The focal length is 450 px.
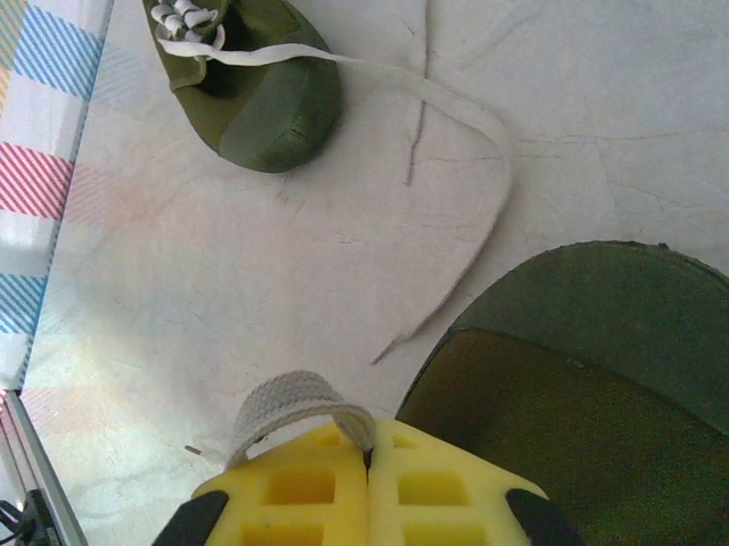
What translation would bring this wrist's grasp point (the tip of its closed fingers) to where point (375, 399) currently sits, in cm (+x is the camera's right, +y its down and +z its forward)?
(0.6, 2.5, 12.3)

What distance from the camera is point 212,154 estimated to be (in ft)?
1.145

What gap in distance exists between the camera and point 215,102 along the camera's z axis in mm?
277

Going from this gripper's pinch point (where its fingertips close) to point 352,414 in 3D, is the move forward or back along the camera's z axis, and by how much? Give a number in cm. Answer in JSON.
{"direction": "back", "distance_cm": 2.0}

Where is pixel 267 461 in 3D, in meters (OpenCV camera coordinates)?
(-0.015, 0.031, 0.073)

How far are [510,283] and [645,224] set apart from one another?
0.175 feet

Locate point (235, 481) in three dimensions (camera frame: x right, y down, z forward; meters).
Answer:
(-0.019, 0.031, 0.067)

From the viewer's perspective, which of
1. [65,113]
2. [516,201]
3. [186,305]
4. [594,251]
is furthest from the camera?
[65,113]

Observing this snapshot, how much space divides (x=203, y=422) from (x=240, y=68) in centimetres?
23.3

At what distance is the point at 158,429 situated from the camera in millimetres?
348

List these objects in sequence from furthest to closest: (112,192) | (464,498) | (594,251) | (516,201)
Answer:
(112,192) > (516,201) > (594,251) > (464,498)

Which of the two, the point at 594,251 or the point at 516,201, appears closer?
the point at 594,251

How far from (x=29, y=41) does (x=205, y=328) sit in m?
0.514

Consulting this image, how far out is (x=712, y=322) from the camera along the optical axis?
4.27 inches

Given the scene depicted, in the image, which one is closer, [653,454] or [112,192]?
[653,454]

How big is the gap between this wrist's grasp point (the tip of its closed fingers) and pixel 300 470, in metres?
0.024

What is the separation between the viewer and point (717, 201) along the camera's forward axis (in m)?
0.140

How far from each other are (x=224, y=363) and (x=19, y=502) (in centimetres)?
45.0

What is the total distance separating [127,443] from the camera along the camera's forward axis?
1.246 ft

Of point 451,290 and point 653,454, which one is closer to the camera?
point 653,454

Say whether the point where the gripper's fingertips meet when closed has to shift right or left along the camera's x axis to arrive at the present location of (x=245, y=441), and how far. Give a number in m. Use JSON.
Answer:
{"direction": "left", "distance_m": 0.019}

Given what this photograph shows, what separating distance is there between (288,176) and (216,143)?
4.8 centimetres

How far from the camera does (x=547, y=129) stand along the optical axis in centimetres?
17.8

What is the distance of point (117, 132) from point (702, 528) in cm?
56.4

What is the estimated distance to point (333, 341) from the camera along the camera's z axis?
23.9 cm

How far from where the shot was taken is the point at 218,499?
6.2cm

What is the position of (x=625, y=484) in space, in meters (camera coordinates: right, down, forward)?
(0.066, 0.052, 0.110)
